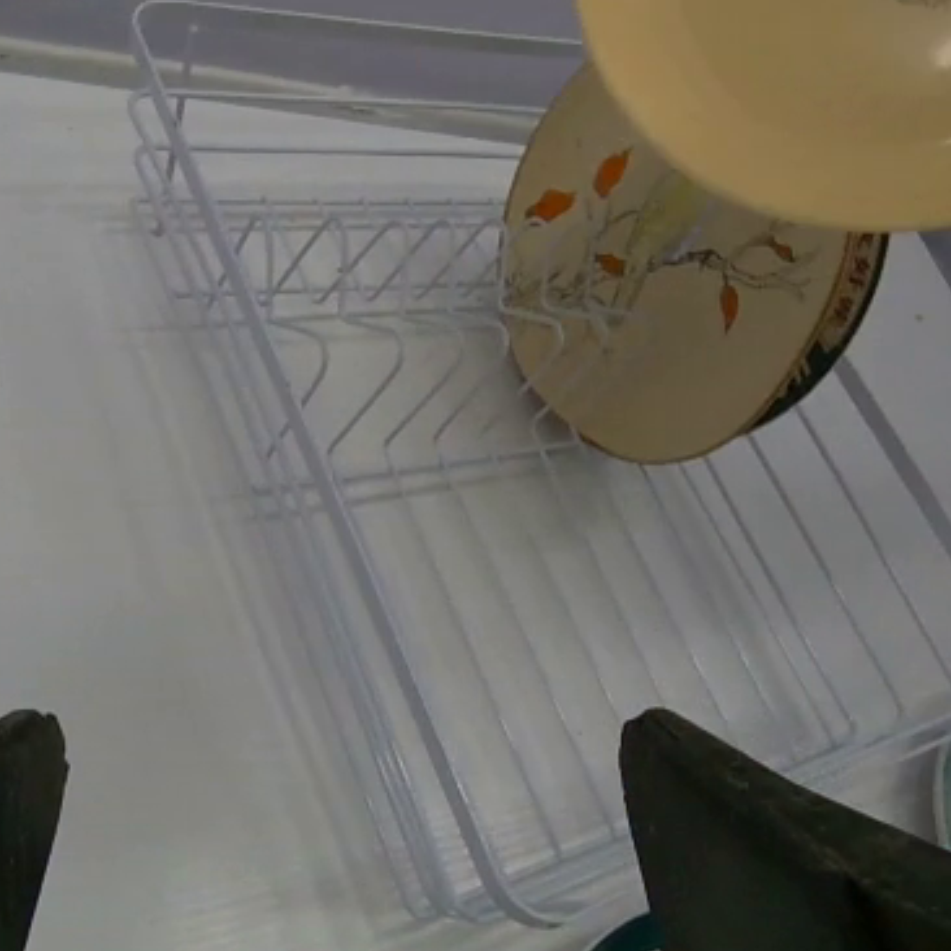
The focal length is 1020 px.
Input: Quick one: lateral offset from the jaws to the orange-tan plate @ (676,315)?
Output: 149 millimetres right, approximately.
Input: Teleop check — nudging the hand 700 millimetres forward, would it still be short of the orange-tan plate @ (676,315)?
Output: no
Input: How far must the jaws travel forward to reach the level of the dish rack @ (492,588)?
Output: I'd say 239 millimetres.
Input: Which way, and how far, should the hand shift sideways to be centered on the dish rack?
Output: Probably 61 millimetres right.
